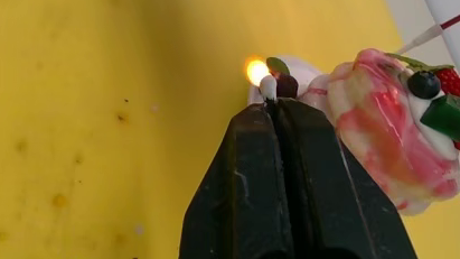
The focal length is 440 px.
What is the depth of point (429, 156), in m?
0.192
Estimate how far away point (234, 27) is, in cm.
25.4
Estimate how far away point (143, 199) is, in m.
0.158
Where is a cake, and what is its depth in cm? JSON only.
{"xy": [386, 128], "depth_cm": 19.1}
